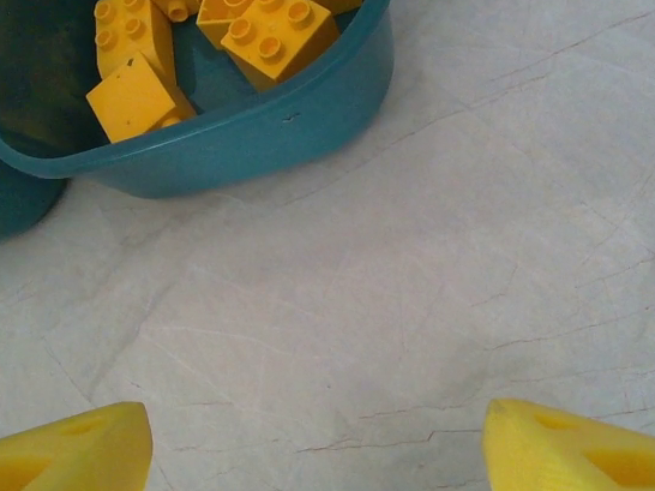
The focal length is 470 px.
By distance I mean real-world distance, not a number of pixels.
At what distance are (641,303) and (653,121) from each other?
63mm

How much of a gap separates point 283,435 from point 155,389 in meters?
0.061

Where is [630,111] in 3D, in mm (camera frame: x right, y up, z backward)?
(106, 47, -169)

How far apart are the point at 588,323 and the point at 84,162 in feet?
0.567

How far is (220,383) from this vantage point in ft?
0.619

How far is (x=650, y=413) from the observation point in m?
0.146

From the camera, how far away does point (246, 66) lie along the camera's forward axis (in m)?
0.179

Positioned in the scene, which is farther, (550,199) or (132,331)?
(132,331)

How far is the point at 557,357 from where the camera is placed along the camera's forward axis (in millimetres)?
157

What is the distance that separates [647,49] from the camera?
17.2cm

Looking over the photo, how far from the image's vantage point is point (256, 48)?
6.69 inches

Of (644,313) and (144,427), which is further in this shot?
(644,313)

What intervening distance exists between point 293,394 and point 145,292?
0.273 feet

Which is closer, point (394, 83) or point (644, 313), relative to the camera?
point (644, 313)

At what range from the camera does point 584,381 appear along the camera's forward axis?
6.03 inches

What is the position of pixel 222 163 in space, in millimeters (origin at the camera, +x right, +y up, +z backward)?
(-39, 30, -172)

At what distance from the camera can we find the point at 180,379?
7.63 inches

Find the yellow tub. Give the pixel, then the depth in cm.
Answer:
(289,126), 15.5 cm
